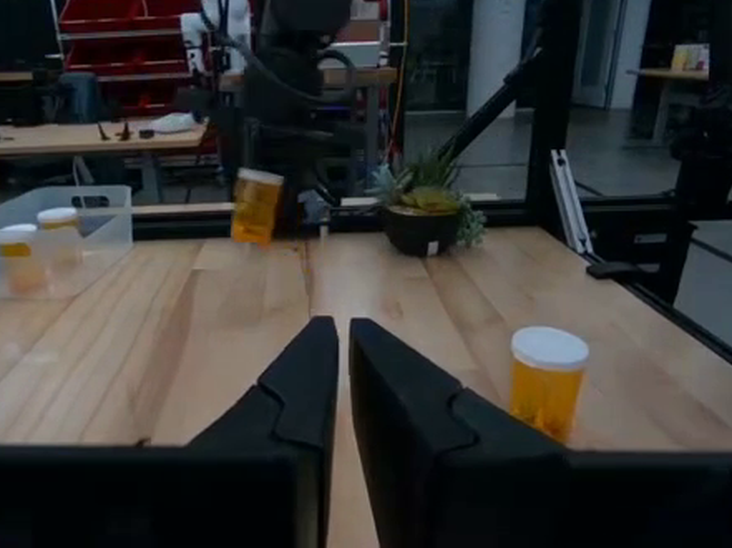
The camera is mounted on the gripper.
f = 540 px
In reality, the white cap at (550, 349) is 4.6 centimeters wide.
